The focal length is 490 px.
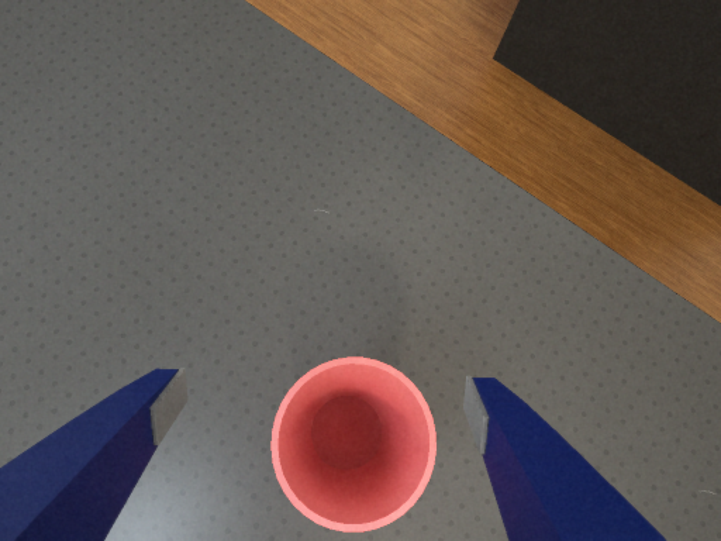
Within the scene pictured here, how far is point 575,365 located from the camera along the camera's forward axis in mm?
339

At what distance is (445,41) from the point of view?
5.072ft

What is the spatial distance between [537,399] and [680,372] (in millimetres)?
106

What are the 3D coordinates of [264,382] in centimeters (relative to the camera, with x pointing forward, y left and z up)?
(32.3, 6.4, -7.4)

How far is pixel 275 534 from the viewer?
0.30 meters

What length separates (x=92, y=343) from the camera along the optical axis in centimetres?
32.4

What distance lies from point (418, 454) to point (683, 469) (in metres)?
0.21

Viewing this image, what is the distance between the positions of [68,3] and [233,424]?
36.0 cm

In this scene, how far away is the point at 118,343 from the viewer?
1.065 ft

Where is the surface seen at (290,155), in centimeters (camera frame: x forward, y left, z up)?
(37.1, 5.3, 8.7)

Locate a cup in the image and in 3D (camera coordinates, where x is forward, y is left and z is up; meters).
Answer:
(354,444), at (0.312, 0.004, -0.111)

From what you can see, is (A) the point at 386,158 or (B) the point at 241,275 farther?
(A) the point at 386,158

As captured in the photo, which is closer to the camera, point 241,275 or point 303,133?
point 241,275

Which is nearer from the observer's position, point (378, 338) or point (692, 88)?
point (378, 338)

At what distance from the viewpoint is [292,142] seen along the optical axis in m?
0.37

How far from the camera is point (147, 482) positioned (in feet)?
0.99

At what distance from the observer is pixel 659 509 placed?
317 millimetres

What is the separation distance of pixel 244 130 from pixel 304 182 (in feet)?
0.21
